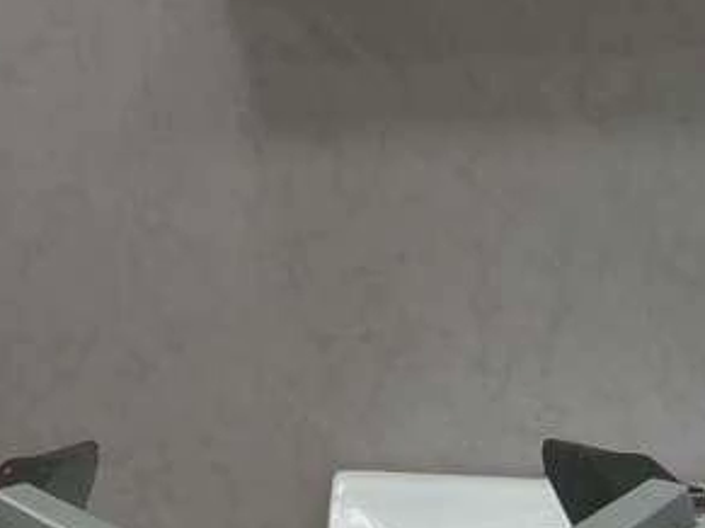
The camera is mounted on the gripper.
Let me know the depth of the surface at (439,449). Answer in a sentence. The z-distance from the camera to the surface at (439,449) is 0.681 metres.
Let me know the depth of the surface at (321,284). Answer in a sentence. The z-distance from the camera to the surface at (321,284) is 0.664 metres.
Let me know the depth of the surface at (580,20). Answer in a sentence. The z-distance from the camera to the surface at (580,20) is 0.616 metres.
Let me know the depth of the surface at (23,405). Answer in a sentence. The z-distance from the camera to the surface at (23,405) is 0.702 metres.
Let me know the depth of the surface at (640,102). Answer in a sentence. The z-distance from the camera to the surface at (640,102) is 0.624 metres.
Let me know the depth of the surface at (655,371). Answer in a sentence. The z-distance from the camera to the surface at (655,371) is 0.657 metres.
